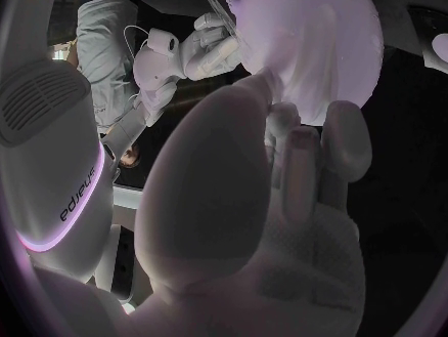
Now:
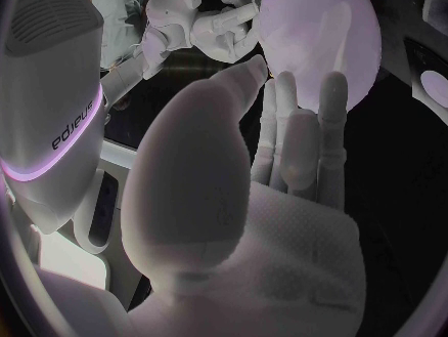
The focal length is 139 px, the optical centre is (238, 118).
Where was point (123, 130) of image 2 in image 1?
[139, 175]
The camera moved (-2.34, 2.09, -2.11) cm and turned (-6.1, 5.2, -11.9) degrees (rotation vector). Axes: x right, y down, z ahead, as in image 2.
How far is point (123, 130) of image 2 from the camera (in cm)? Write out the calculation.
Match in image 1: (139, 175)
Lens distortion: too large to triangulate
Depth ≈ 127.2 cm
